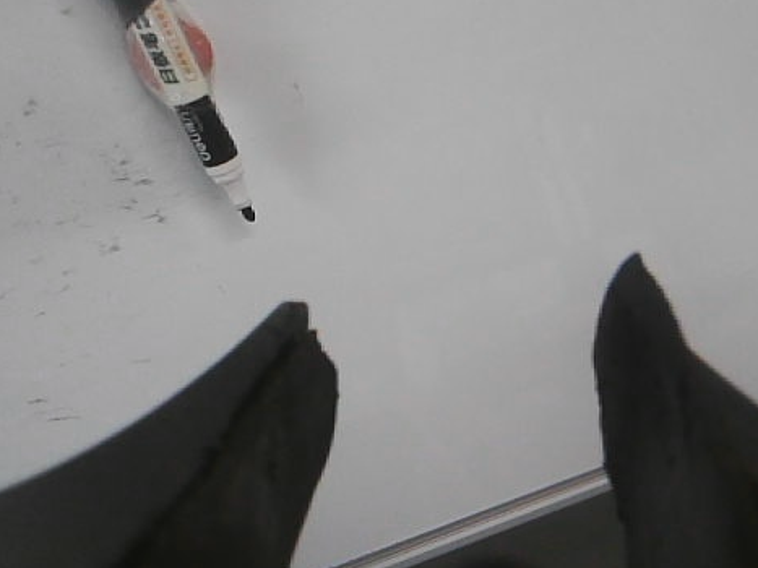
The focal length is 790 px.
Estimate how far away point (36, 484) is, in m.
0.072
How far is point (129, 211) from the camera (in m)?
0.339
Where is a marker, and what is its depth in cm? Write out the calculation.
Position in the image: (167, 46)
Edges: (138, 73), (204, 34)
Size in the image = √((204 − 138)² + (73 − 34)²) = 77 px
Real size ≈ 2.9 cm
Distance = focal length × real size ÷ size in the image = 790 × 2.9 ÷ 77 = 29.8 cm
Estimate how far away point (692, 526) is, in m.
0.086
